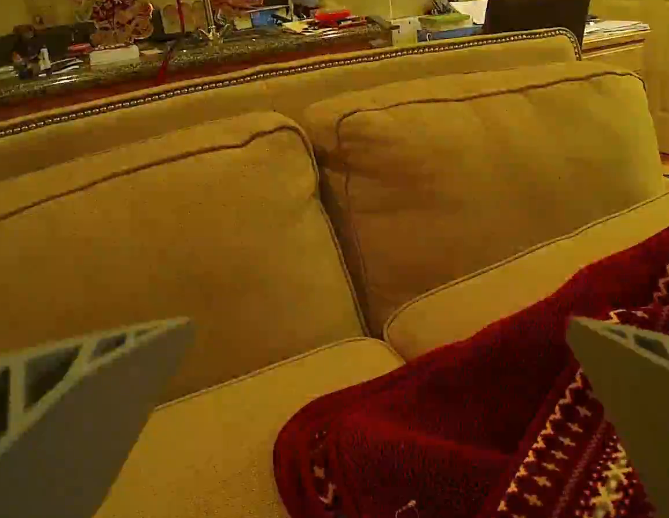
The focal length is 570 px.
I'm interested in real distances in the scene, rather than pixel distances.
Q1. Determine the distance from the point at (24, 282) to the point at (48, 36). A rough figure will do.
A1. 64 in.

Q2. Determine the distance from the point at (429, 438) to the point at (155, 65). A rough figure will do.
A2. 52 in.

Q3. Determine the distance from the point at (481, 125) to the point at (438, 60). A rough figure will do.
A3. 9 in.

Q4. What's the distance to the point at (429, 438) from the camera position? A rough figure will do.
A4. 18 in.

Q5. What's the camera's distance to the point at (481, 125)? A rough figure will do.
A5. 31 in.

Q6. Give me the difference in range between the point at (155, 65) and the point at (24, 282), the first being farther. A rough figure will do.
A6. 34 in.

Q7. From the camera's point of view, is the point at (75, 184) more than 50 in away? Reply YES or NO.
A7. NO.

